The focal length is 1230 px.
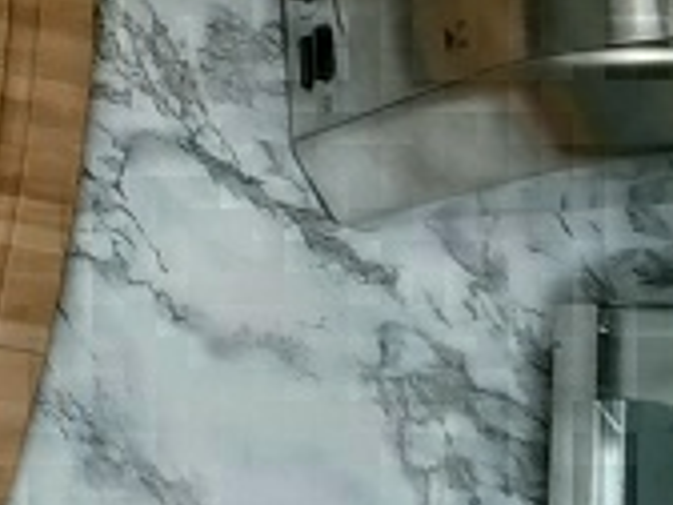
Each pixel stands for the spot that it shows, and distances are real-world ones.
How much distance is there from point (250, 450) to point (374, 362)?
51 millimetres

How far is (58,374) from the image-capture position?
1.255 ft

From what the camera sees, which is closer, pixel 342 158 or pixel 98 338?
pixel 342 158

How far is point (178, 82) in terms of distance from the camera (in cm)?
39.7

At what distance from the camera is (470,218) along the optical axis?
42.8 centimetres

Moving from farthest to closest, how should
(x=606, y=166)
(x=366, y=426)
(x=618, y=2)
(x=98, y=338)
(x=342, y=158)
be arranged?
(x=366, y=426)
(x=98, y=338)
(x=342, y=158)
(x=606, y=166)
(x=618, y=2)

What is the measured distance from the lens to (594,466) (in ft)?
1.24

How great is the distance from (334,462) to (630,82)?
0.20m

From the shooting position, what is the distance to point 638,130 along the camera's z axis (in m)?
0.26

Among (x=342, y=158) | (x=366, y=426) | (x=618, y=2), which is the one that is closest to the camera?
(x=618, y=2)

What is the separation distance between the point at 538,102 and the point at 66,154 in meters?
0.16

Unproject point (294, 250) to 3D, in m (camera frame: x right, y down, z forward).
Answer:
(-0.014, -0.001, 0.408)

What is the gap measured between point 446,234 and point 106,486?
14.0 centimetres

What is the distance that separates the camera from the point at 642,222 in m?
0.45

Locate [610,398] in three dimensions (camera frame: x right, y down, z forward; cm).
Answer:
(8.1, 4.3, 37.8)

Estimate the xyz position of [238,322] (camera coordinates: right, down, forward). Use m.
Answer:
(-0.032, 0.023, 0.401)

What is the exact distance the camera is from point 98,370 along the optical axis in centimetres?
38.6

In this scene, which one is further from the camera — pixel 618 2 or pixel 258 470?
pixel 258 470

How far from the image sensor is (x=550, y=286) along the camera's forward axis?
1.432ft

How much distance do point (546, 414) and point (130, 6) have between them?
0.647 ft

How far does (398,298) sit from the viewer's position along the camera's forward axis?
41.9cm

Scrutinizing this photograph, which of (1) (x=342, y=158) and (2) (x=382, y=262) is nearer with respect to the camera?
(1) (x=342, y=158)

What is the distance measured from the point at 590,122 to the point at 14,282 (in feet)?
0.60
